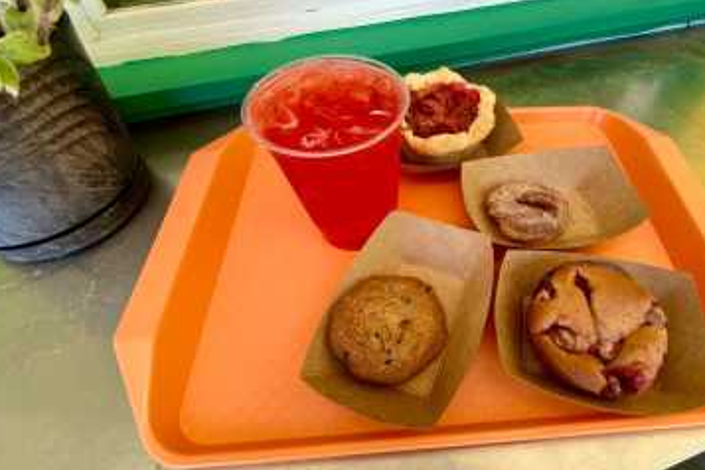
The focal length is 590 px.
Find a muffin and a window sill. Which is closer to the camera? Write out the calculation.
Muffin: pixel (388, 328), depth ≈ 33.7 cm
Window sill: pixel (439, 38), depth ≈ 54.0 cm
Comparison: 33.7 < 54.0
Closer: muffin
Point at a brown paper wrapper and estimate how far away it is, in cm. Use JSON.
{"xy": [682, 326], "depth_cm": 35.4}
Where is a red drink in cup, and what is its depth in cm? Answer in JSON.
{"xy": [334, 139], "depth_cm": 34.9}
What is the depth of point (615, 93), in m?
0.56
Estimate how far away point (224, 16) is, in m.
0.51
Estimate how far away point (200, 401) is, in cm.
34.6
